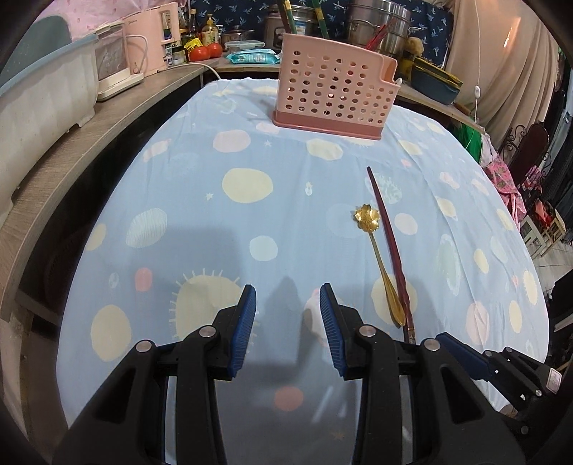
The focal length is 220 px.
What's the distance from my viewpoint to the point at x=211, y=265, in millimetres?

166 millimetres

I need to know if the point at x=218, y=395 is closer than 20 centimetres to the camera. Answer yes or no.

yes

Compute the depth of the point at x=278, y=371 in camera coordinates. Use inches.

5.0 inches

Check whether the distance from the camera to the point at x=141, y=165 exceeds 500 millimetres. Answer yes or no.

no

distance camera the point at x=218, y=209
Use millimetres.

201 millimetres

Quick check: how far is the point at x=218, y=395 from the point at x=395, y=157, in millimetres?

356 millimetres

